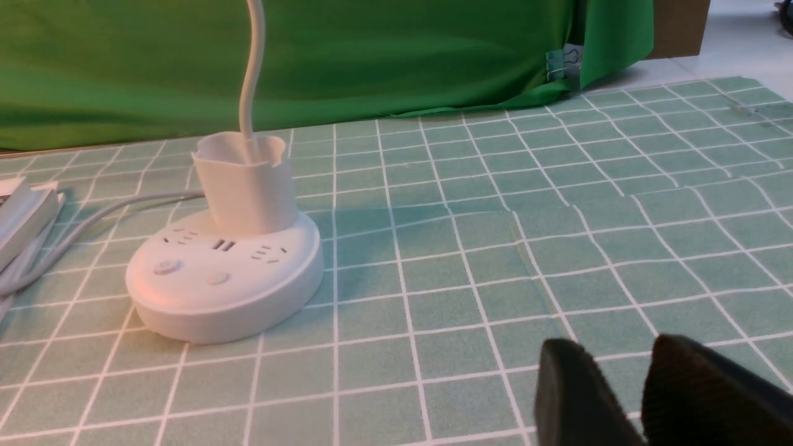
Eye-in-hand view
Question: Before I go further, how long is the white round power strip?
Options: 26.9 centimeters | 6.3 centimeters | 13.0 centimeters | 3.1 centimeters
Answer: 13.0 centimeters

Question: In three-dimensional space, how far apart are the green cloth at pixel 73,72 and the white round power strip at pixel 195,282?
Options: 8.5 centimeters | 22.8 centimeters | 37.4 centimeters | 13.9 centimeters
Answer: 37.4 centimeters

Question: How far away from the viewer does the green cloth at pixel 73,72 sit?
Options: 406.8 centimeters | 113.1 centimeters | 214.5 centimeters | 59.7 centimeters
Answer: 59.7 centimeters

